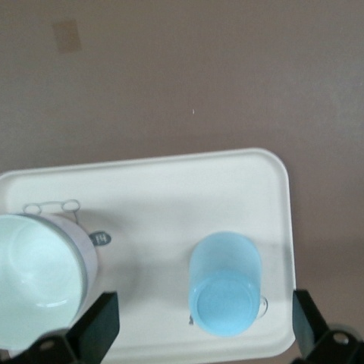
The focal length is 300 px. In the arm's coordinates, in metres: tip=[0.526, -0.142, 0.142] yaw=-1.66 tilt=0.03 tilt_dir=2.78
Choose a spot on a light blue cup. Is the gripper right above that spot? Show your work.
Light blue cup: at (226, 283)
Where the gripper would land: (216, 229)
Offset right in the image ≈ 0.010 m
Offset up in the image ≈ -0.019 m
Image right, in the arm's axes = (cos(yaw), sin(yaw)) = (cos(-1.66), sin(-1.66)) = (-0.089, -0.996)
Image up, in the arm's axes = (-sin(yaw), cos(yaw)) = (0.996, -0.089)
Move = offset right × image right + offset up × image up = 0.010 × (-0.089, -0.996) + (-0.019) × (0.996, -0.089) = (-0.020, -0.008) m
Target = tip + move = (0.526, -0.142) + (-0.020, -0.008) = (0.506, -0.150) m
Length of the move = √((-0.020)² + (-0.008)²) = 0.022 m
Lined up (within 0.02 m)? 0.022 ≥ 0.02, so no
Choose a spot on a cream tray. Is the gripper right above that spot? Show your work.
Cream tray: at (170, 189)
Where the gripper would land: (216, 229)
Offset right in the image ≈ -0.047 m
Offset up in the image ≈ 0.043 m
Image right, in the arm's axes = (cos(yaw), sin(yaw)) = (cos(-1.66), sin(-1.66)) = (-0.089, -0.996)
Image up, in the arm's axes = (-sin(yaw), cos(yaw)) = (0.996, -0.089)
Move = offset right × image right + offset up × image up = -0.047 × (-0.089, -0.996) + 0.043 × (0.996, -0.089) = (0.047, 0.043) m
Target = tip + move = (0.526, -0.142) + (0.047, 0.043) = (0.573, -0.099) m
Length of the move = √(0.047² + 0.043²) = 0.064 m
Lined up (within 0.02 m)? 0.064 ≥ 0.02, so no
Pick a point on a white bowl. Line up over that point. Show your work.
White bowl: at (29, 280)
Where the gripper would land: (216, 229)
Offset right in the image ≈ -0.190 m
Offset up in the image ≈ -0.045 m
Image right, in the arm's axes = (cos(yaw), sin(yaw)) = (cos(-1.66), sin(-1.66)) = (-0.089, -0.996)
Image up, in the arm's axes = (-sin(yaw), cos(yaw)) = (0.996, -0.089)
Move = offset right × image right + offset up × image up = -0.190 × (-0.089, -0.996) + (-0.045) × (0.996, -0.089) = (-0.028, 0.193) m
Target = tip + move = (0.526, -0.142) + (-0.028, 0.193) = (0.498, 0.051) m
Length of the move = √((-0.028)² + 0.193²) = 0.195 m
Lined up before moving (within 0.02 m)? 0.195 ≥ 0.02, so no
